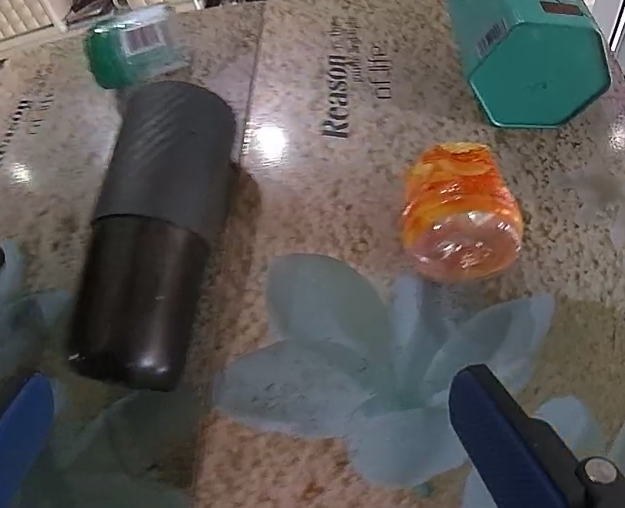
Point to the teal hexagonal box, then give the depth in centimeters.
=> (528, 49), 25.0 cm
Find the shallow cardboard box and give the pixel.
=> No shallow cardboard box in view, so I can't say.
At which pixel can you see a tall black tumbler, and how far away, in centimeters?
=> (158, 235), 23.7 cm
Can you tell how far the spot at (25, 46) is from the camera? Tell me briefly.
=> Roughly 163.4 cm.
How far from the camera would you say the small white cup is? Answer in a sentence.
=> I don't see any small white cup in this image.
